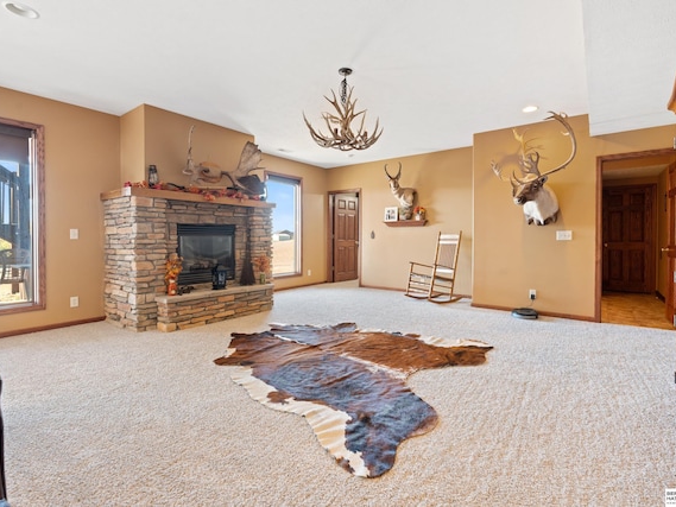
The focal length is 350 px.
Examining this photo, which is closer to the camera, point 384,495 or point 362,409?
point 384,495

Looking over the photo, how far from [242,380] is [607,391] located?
2.53 m

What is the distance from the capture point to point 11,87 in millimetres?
3850

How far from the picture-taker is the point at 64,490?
1.51m

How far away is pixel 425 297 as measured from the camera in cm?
589

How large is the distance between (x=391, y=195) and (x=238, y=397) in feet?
17.3

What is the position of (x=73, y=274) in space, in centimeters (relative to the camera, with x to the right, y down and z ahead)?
(-309, 25, 432)

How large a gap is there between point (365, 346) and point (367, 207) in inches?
169

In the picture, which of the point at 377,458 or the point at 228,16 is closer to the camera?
the point at 377,458

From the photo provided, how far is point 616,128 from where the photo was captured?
3.97m

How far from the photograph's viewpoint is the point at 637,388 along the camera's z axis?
7.66 ft

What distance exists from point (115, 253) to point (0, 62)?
6.62 feet

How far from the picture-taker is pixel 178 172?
14.9 ft

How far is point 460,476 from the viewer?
1.52 meters

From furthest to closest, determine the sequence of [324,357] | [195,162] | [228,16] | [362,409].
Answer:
[195,162]
[324,357]
[228,16]
[362,409]

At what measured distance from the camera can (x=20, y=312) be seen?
3.99m

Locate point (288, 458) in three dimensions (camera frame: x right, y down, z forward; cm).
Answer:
(-23, 97, 169)

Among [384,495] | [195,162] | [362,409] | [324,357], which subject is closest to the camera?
[384,495]

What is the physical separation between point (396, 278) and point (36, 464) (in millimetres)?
5801

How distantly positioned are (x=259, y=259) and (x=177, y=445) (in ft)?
11.5

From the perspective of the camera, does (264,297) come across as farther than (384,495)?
Yes

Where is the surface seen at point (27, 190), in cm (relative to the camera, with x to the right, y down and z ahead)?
(-341, -70, 409)

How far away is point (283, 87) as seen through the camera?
371 cm
